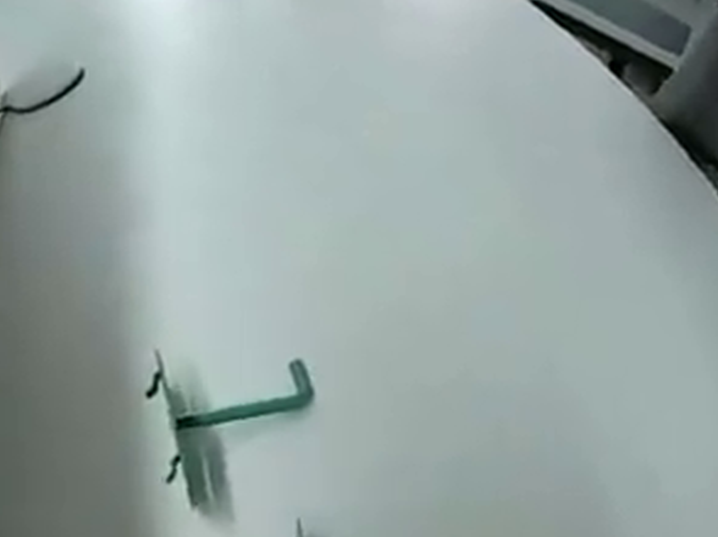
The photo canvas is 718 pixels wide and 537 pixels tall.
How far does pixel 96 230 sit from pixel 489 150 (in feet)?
0.54

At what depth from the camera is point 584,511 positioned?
125 millimetres

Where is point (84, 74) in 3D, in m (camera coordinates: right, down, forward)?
(-0.160, -0.130, 0.273)

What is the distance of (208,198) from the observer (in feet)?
0.64

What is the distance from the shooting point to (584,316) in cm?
16.5

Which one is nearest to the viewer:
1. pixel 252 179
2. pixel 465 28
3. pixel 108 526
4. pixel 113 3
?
pixel 108 526

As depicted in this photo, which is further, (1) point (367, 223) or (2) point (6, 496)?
(1) point (367, 223)

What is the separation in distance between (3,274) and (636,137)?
297 mm

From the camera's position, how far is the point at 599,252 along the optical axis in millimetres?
182

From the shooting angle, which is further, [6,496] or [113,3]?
[113,3]

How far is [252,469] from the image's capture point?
131mm

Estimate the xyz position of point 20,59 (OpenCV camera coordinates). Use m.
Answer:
(-0.237, -0.175, 0.305)

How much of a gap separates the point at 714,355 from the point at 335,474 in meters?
0.14

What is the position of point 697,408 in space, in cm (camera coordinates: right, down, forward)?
(11.7, 3.8, 14.5)

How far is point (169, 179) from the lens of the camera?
20.4 centimetres

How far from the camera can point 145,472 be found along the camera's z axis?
0.13 meters

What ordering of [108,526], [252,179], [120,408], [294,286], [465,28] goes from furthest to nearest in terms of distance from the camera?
[465,28]
[252,179]
[294,286]
[120,408]
[108,526]

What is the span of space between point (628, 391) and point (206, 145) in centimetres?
19.0

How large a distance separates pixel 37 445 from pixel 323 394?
0.305ft

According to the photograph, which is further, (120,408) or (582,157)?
(582,157)

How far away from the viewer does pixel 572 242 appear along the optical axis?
18.4 centimetres

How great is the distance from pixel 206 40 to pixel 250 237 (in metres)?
0.17

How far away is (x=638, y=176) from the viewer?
8.35 inches
